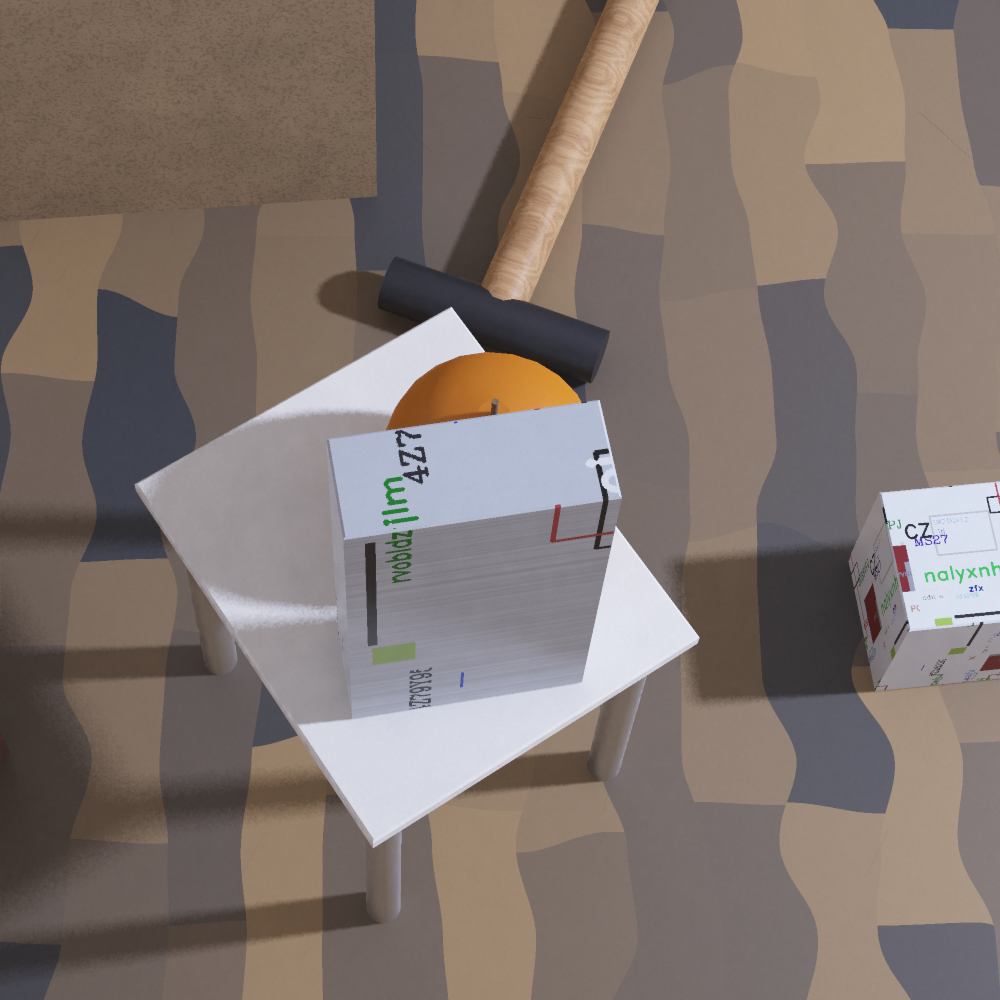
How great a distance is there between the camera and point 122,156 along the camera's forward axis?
1077 mm

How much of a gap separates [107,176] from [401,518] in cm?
46.3

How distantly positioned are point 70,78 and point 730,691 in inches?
16.08

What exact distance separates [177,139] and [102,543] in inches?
7.68

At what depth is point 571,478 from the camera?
27.41 inches

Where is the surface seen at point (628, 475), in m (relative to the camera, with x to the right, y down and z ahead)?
(0.061, -0.012, 1.073)

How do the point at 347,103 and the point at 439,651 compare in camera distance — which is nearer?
the point at 439,651

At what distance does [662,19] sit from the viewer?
1.187 metres

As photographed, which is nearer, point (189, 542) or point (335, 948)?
point (189, 542)

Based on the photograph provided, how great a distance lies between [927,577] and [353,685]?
0.295 metres

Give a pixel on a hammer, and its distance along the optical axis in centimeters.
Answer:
(537,222), 110.1 centimeters

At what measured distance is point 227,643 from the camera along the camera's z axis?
993mm

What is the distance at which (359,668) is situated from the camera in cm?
78.7

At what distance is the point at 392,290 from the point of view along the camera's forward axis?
1.084 m

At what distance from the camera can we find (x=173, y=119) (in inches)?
41.52

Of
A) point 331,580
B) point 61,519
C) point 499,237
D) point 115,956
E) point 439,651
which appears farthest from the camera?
point 499,237

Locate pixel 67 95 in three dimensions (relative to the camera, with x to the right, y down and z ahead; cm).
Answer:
(-19.7, -18.5, 102.9)

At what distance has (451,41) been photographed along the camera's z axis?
1.175 m
